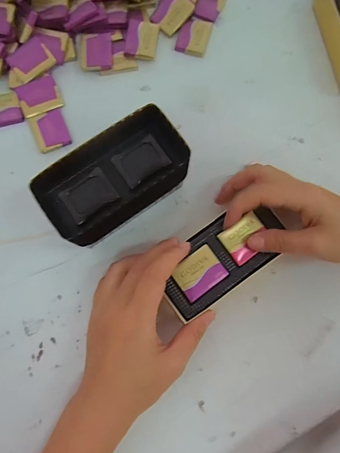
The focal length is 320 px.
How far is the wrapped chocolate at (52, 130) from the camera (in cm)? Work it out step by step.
Endpoints: (42, 113), (55, 149)
Physical size ≈ 3.7 cm
Size in the image = sqrt((55 - 42)^2 + (149 - 113)^2) = 38 px
Distance = focal length * physical size / size in the image = 320 * 3.7 / 38 = 31.2 cm
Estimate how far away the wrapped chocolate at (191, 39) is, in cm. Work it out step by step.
Endpoints: (198, 18), (187, 54)
Physical size ≈ 3.9 cm
Size in the image = sqrt((198 - 187)^2 + (54 - 18)^2) = 38 px
Distance = focal length * physical size / size in the image = 320 * 3.9 / 38 = 32.8 cm
